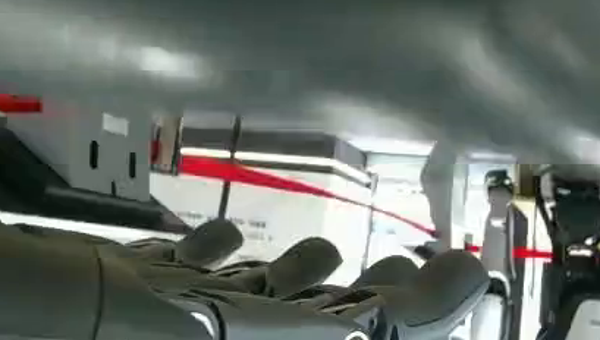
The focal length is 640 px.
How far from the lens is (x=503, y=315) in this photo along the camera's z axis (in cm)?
169.0

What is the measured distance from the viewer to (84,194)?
3.293 feet

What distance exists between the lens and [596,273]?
5.502 feet

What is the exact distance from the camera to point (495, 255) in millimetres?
1716
